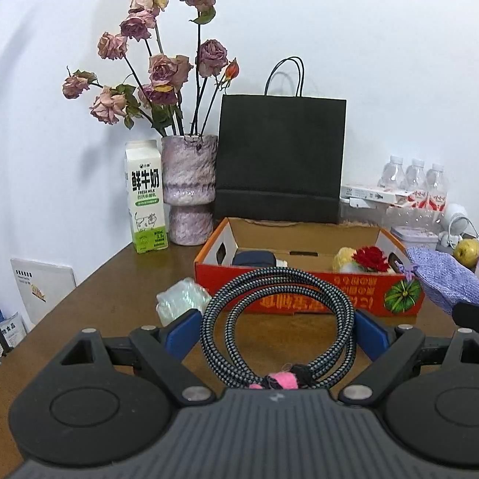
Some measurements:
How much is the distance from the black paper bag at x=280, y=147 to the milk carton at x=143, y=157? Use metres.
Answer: 0.275 m
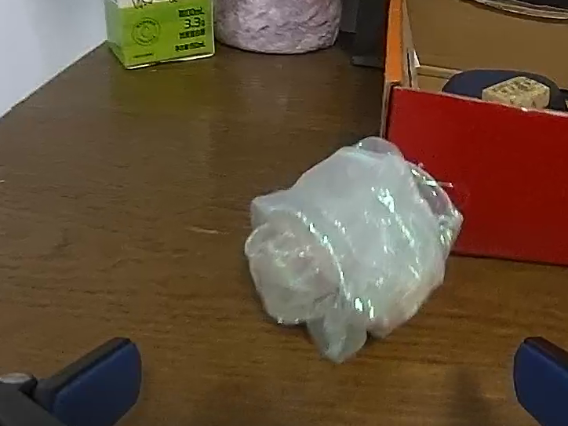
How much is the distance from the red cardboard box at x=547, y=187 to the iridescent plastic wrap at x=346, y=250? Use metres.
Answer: 0.096 m
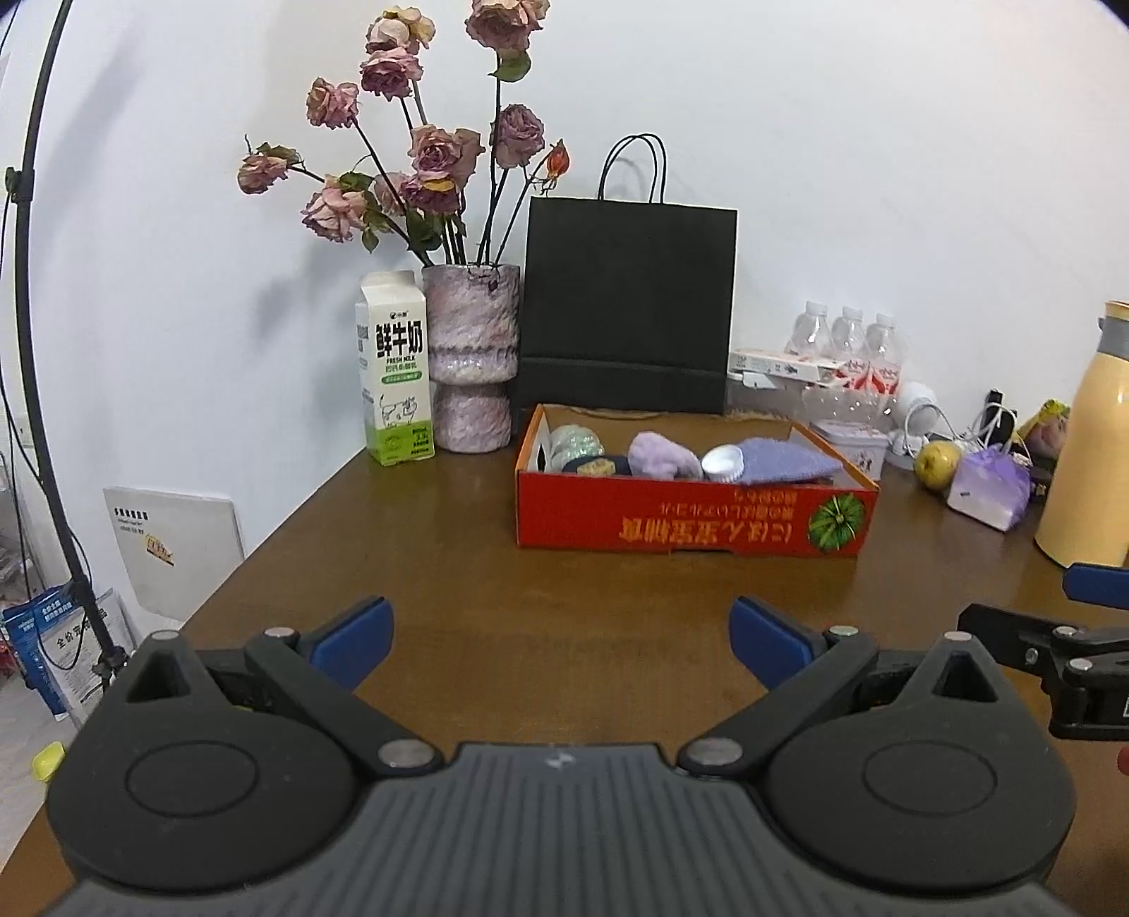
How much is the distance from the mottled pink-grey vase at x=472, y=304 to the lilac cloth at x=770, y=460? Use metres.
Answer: 0.374 m
